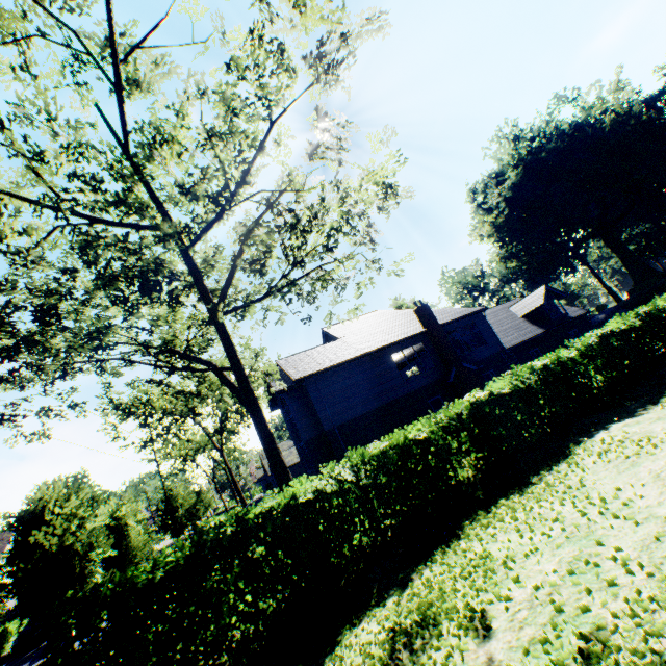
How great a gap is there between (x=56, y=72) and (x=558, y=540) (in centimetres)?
1262

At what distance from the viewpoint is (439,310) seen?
88.3ft

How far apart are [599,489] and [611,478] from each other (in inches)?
18.6

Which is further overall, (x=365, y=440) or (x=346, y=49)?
(x=365, y=440)

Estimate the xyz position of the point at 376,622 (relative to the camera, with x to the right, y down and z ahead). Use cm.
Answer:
(78, 525, 603)

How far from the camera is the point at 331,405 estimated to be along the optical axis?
20.0 metres

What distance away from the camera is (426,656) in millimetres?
4617

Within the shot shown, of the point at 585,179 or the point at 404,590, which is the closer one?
the point at 404,590

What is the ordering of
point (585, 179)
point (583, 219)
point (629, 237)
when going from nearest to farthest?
point (585, 179) → point (583, 219) → point (629, 237)

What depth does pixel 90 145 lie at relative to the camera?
22.2 feet

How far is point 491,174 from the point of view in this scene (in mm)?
53312

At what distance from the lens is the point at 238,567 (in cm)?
790

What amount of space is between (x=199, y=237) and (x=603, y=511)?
10567 mm

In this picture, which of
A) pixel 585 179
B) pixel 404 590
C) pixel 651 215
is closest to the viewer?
pixel 404 590

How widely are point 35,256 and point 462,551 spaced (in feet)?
37.4

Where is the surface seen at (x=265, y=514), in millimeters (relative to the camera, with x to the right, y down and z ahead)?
(-1647, 4456, 8172)

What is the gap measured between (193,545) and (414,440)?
6.52m

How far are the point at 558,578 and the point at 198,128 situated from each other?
10607mm

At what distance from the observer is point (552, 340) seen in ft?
87.1

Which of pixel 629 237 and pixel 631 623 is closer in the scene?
pixel 631 623

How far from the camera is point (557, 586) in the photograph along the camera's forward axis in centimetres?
462

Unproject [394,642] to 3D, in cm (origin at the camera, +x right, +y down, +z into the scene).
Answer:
(97, 483, 520)

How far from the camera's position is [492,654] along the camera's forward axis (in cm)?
415
